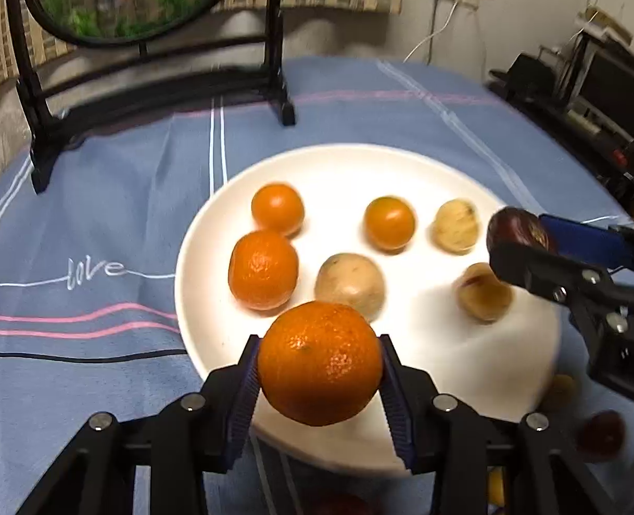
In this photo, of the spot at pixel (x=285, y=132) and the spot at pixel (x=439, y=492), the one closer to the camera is the spot at pixel (x=439, y=492).
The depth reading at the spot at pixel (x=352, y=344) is 9.8 centimetres.
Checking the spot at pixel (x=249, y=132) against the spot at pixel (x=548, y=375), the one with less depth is the spot at pixel (x=548, y=375).
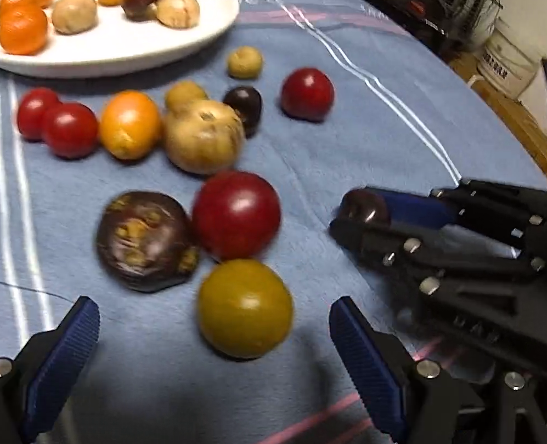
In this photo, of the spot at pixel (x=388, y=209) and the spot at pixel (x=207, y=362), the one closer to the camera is the spot at pixel (x=207, y=362).
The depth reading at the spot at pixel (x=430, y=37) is 100.0 centimetres.
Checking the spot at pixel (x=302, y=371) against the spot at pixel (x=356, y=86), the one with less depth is the spot at pixel (x=302, y=371).
